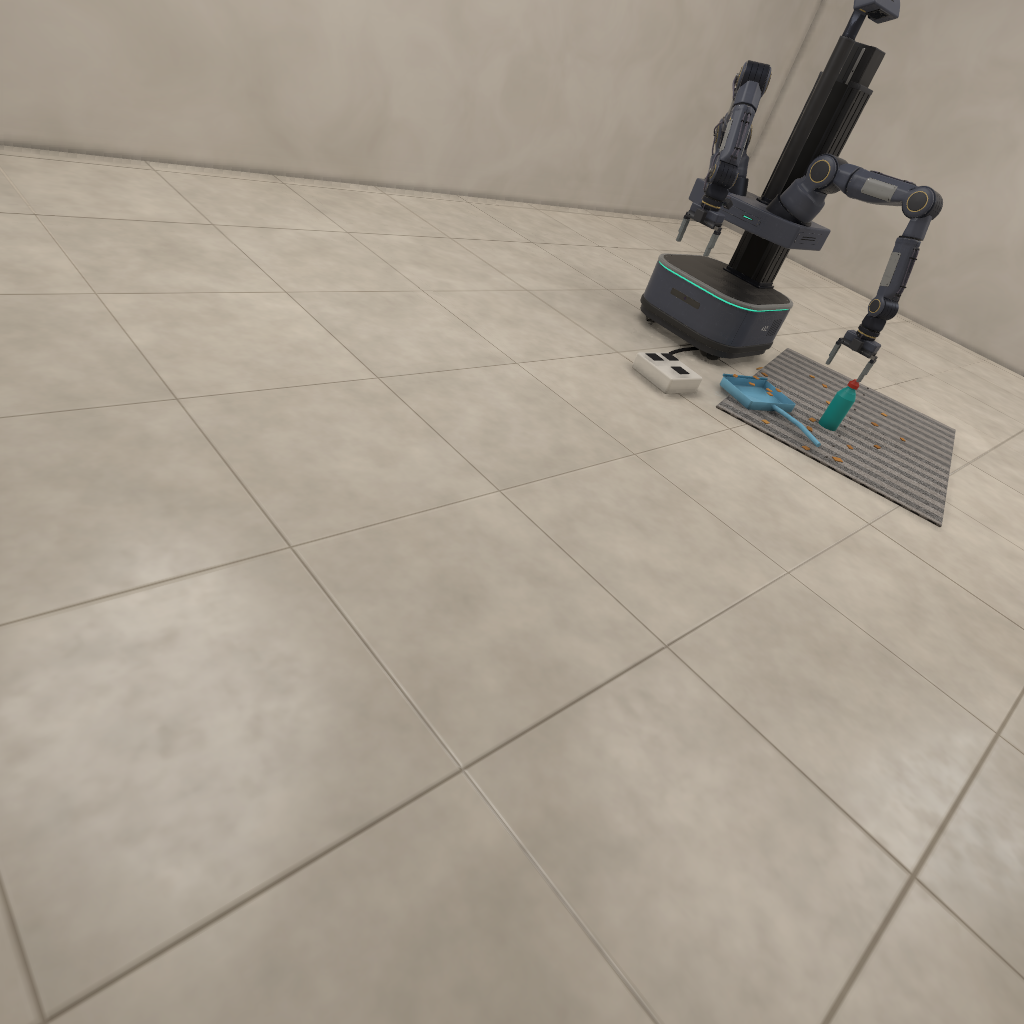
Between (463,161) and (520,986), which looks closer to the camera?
(520,986)

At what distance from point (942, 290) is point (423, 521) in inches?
171.75

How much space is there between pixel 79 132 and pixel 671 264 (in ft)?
7.03

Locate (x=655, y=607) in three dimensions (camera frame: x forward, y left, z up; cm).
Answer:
(137.9, -28.5, -18.9)

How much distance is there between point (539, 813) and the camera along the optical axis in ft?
3.12

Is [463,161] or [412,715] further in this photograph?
[463,161]

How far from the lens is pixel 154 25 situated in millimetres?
2351

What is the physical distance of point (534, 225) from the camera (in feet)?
11.63

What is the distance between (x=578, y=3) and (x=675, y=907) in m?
3.84

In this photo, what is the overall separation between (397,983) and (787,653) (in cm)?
95.7

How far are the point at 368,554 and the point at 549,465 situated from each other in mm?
592

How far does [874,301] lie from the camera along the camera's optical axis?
2.23 m

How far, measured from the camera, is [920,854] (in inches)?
42.79

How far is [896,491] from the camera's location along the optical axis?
217.5 cm

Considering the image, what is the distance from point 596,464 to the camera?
176.7 centimetres

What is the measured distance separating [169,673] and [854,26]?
8.903 feet

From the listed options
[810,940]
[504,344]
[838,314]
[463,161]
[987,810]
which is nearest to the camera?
[810,940]

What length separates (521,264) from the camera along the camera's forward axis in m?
2.94

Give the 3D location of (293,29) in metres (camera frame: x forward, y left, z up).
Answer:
(2.628, 0.826, 1.823)

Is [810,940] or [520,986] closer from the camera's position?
[520,986]

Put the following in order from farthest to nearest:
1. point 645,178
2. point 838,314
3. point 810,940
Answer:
point 645,178 → point 838,314 → point 810,940

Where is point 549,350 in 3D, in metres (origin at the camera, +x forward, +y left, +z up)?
(2.278, -0.123, 0.529)

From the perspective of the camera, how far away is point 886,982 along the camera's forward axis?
35.62 inches
